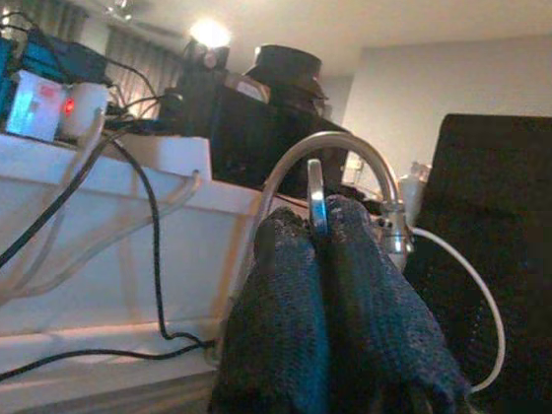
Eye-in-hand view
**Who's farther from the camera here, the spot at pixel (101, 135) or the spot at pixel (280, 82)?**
The spot at pixel (280, 82).

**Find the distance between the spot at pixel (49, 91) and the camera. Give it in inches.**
16.5 inches.

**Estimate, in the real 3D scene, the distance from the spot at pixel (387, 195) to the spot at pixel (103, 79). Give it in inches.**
13.4 inches.

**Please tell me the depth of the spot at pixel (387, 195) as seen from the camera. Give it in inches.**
16.2 inches.

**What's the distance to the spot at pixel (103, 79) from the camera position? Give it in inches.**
17.7 inches.

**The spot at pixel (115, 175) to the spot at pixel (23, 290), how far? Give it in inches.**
5.6 inches.

